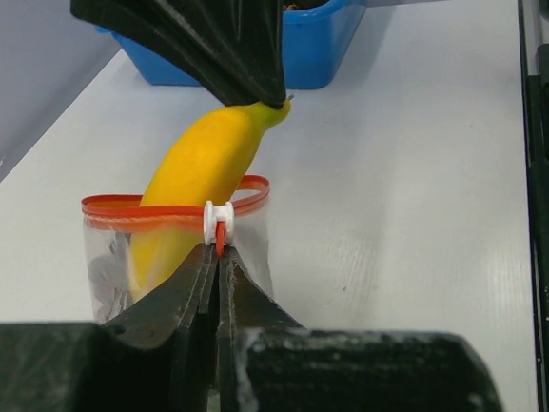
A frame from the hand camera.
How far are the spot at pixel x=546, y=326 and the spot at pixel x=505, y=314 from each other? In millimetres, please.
27 millimetres.
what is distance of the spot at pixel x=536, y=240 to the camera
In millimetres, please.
384 millimetres.
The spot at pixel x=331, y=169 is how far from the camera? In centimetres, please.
48.4 centimetres.
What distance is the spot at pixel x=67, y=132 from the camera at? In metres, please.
0.654 metres.
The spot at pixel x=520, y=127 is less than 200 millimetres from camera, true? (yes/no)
No.
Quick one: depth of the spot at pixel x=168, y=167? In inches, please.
7.2 inches.
